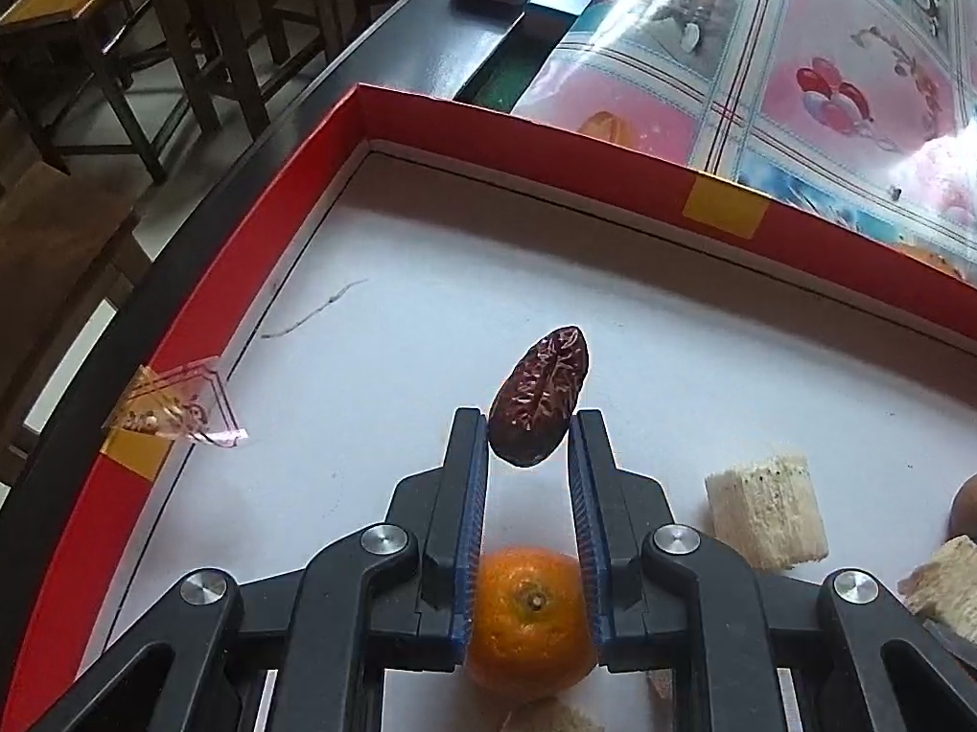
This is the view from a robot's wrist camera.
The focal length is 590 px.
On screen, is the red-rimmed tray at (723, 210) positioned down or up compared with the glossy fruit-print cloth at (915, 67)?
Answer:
down
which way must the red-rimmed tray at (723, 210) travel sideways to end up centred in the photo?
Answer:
left
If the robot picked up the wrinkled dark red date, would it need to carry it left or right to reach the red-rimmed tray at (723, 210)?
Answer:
right
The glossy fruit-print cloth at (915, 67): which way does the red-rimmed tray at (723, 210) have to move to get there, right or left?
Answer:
right
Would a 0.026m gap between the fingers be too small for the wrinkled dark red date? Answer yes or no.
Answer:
no
